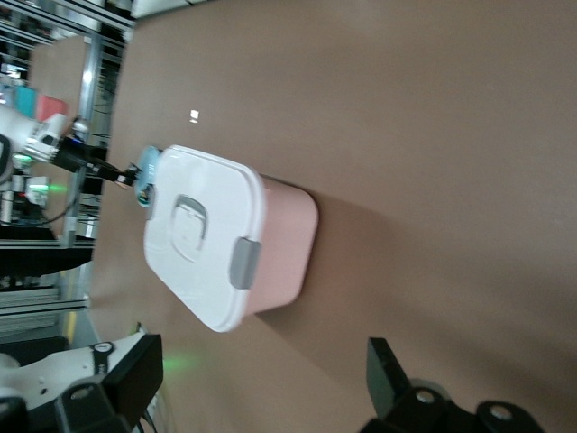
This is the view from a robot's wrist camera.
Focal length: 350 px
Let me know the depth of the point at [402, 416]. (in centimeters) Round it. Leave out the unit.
10

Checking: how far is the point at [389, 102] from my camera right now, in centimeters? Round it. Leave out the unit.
48

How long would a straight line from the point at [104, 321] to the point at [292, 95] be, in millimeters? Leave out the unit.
1164

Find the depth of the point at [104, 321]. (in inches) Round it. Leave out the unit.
52

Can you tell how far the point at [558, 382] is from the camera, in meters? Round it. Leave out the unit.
0.33

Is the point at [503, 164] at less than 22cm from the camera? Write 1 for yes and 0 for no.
0

